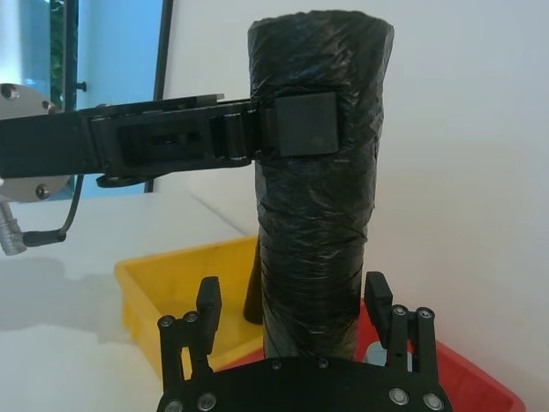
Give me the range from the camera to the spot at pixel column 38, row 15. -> Approximately 1.967m
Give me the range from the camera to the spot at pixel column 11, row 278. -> Approximately 0.431m
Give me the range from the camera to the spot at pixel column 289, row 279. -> Approximately 0.132m
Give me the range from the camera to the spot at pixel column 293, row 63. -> Approximately 0.107m
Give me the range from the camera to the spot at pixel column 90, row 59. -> Approximately 1.285m
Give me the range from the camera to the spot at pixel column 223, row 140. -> Approximately 0.106m
